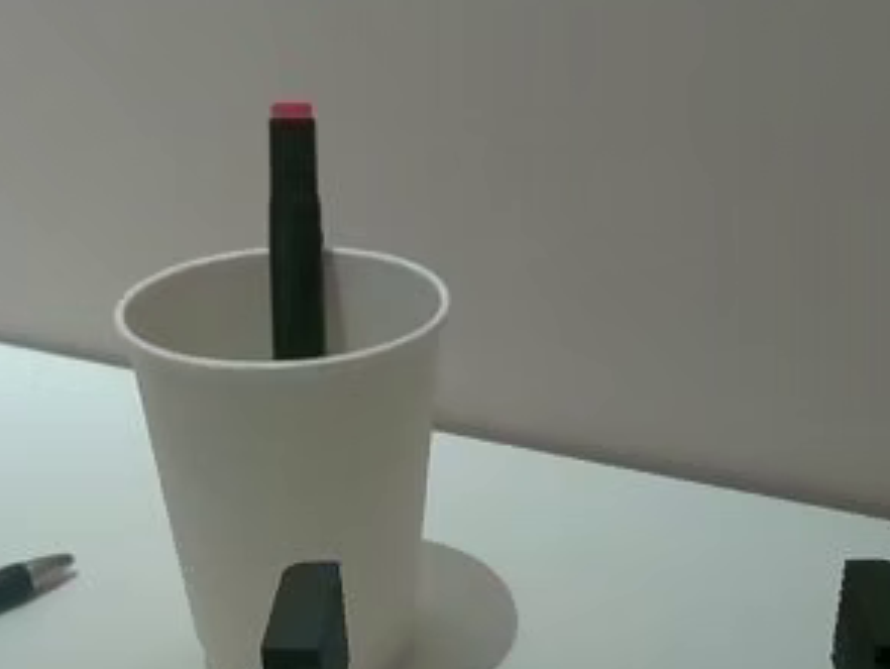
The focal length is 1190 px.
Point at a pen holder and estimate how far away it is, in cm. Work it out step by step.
Position in the image: (292, 461)
Endpoints: (155, 460), (424, 472)
Apparent span = sqrt((424 - 155)**2 + (472 - 460)**2) = 269 px
True span ~ 7.0 cm
Distance = focal length * true span / apparent span = 1190 * 7.0 / 269 = 31.0 cm
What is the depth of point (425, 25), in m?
0.43
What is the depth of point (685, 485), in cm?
45.3
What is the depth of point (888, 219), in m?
0.40
